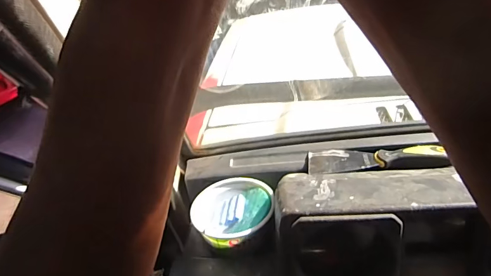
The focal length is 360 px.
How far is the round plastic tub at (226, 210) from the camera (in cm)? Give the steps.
Edges: (189, 214), (272, 214)
Actual size: about 11.6 cm
Apparent size = 272 - 189 = 83 px
Depth = focal length * actual size / apparent size = 360 * 11.6 / 83 = 50.3 cm
